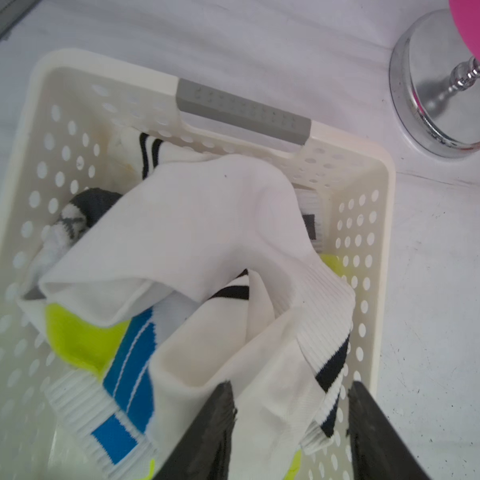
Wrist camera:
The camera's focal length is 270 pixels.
What is the forward (approach-axis) distance from the jaw tips to the white basket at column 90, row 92, in millimetres?
around 103 millimetres
As viewed from the wrist camera, by how much is the white basket above or below the gripper's line, in millimetres?
89 millimetres up
left or right of the jaws: the white basket
left
